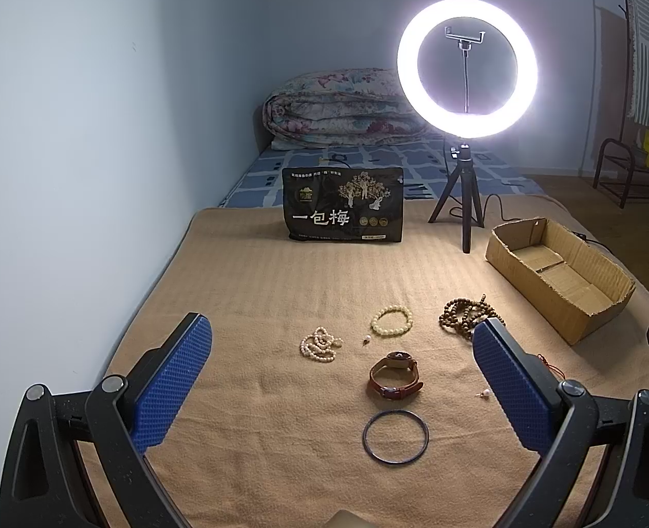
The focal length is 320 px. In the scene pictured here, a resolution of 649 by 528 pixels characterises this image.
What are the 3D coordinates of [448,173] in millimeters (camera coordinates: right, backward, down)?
(412, -962, -293)

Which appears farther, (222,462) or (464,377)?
(464,377)

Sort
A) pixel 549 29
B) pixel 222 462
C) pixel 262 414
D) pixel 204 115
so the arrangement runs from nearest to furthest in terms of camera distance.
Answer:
pixel 222 462 < pixel 262 414 < pixel 204 115 < pixel 549 29

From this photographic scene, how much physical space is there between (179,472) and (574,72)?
2549 millimetres

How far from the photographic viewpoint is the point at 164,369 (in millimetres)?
81

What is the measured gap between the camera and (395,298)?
1.595 feet

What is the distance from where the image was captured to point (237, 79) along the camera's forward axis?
976 mm

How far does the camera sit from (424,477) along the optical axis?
0.849 ft

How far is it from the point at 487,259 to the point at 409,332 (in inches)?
9.39

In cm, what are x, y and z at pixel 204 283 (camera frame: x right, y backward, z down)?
(-21.6, -54.1, 3.9)

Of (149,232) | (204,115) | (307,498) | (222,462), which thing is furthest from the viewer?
(204,115)

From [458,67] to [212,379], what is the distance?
0.63 metres

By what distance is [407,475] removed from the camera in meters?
0.27

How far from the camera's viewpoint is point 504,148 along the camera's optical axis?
1.70 metres

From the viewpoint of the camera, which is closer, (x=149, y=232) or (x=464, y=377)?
(x=464, y=377)

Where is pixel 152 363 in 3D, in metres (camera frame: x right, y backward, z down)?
(-0.051, -0.082, 0.031)

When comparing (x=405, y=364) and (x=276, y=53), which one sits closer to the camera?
(x=405, y=364)

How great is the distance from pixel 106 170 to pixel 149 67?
0.25m

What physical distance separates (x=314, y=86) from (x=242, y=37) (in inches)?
14.26

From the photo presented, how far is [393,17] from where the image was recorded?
4.136ft

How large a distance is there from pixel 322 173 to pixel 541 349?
48.5 centimetres

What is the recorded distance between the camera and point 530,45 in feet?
1.20

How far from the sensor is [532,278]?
40.8cm
